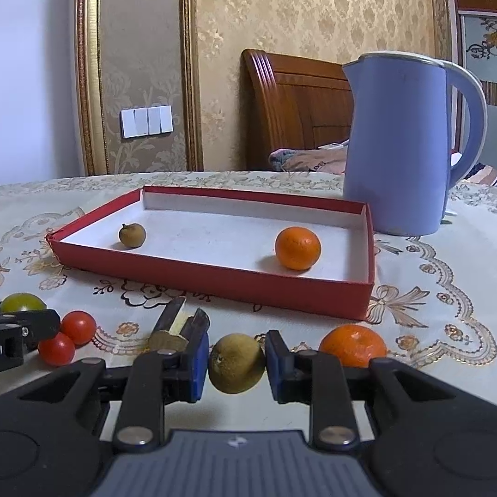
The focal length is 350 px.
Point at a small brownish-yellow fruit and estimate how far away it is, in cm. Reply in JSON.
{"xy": [236, 365], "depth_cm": 12.4}
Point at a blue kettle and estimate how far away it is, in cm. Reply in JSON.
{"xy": [401, 172], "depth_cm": 38.8}
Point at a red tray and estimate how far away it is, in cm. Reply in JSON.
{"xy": [208, 240], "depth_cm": 39.9}
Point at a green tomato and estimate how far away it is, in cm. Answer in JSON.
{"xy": [21, 301], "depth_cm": 19.1}
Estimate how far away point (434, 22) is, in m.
2.012
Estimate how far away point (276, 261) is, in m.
0.348
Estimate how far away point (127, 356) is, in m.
0.231
